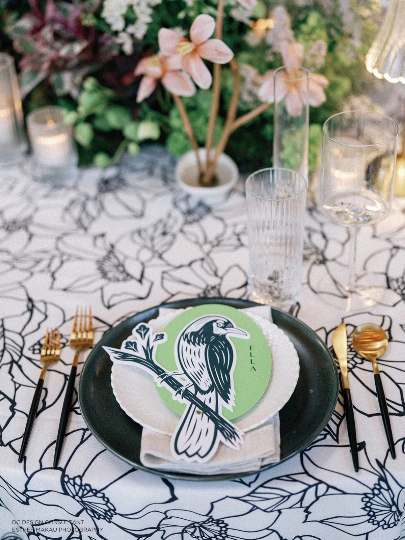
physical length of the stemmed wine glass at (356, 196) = 23.6 cm
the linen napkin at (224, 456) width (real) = 13.6 cm
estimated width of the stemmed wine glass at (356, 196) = 8.4 cm
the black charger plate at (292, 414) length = 26.4 cm
